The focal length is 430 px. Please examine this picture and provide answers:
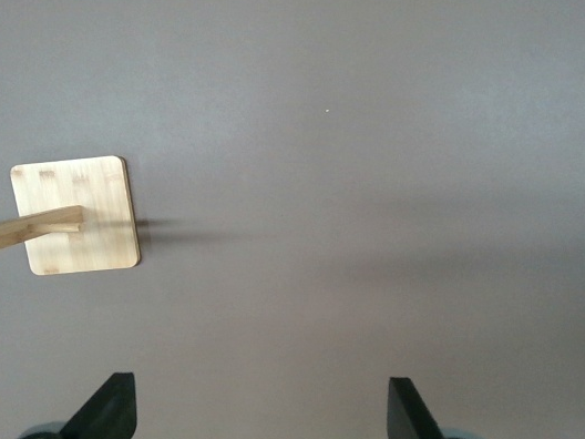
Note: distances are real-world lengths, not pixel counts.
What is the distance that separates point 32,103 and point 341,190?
0.446 metres

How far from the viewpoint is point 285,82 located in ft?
1.939

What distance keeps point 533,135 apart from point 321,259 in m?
0.342

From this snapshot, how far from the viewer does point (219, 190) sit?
0.612 metres

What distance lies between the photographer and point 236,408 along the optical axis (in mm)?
661

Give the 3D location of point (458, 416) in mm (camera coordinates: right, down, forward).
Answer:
(261, 311, 662)

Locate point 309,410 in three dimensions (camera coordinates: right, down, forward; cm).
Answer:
(2.7, 30.1, 66.1)

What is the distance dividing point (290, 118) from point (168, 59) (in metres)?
0.182

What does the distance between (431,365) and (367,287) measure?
0.531 ft

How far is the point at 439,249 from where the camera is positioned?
2.047 ft

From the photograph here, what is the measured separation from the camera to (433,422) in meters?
0.117

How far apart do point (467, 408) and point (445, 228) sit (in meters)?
0.291

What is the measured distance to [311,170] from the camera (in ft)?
1.994

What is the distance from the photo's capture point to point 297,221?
61.8cm

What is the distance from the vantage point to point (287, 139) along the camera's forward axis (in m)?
0.602

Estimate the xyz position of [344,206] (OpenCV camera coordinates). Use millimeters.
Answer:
(73, -18, 615)

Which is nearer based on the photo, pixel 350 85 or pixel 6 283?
pixel 350 85

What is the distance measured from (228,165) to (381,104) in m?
0.227

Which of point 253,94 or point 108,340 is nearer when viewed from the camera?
point 253,94

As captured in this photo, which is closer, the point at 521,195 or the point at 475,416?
the point at 521,195

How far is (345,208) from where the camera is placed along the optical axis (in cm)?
61.5
